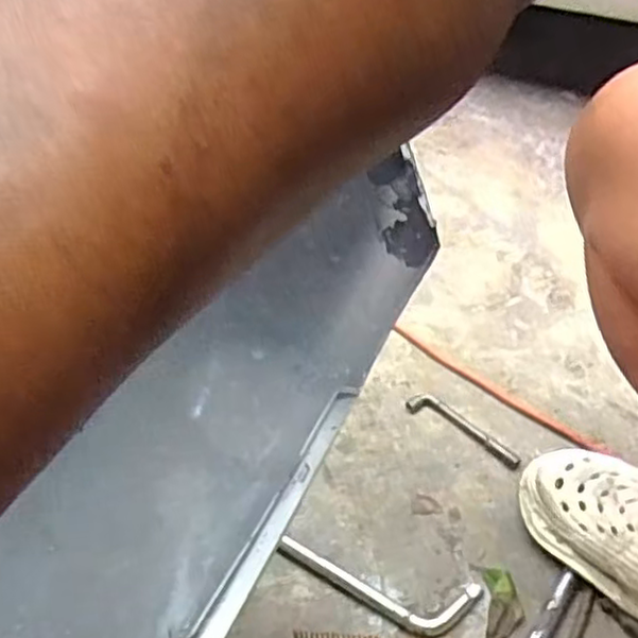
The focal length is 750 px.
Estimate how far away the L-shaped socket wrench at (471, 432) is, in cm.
85.9
